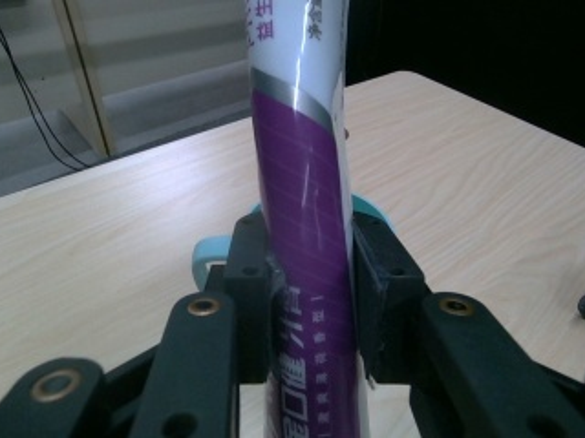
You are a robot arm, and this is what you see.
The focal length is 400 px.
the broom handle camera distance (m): not found
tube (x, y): column 298, row 137
